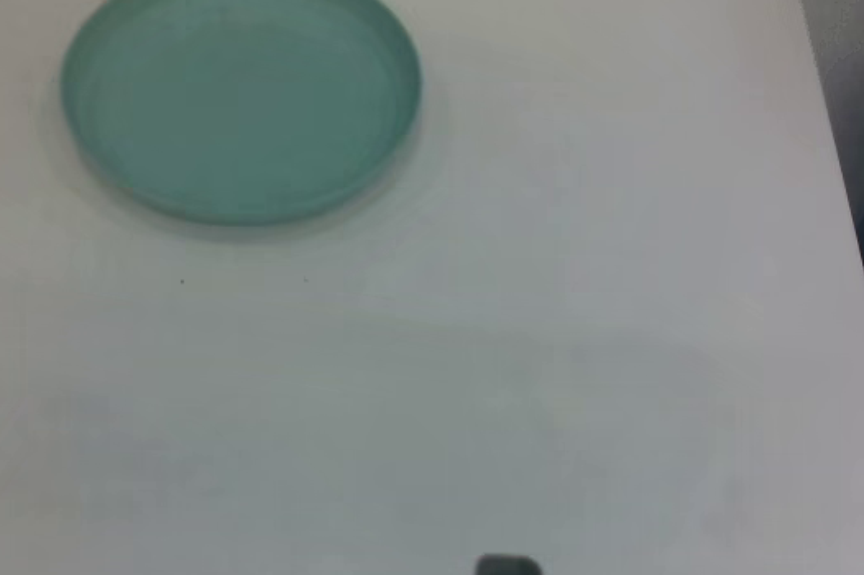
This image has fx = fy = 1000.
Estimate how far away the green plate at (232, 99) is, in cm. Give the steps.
Actual size ≈ 20.1 cm
Edges: (63, 101), (419, 101)
Apparent size = 419 − 63 = 356 px
Depth = focal length × actual size ÷ apparent size = 1000 × 20.1 ÷ 356 = 56.5 cm
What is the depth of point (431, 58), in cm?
60.7
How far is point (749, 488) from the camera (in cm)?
46.6
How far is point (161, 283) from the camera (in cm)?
51.8
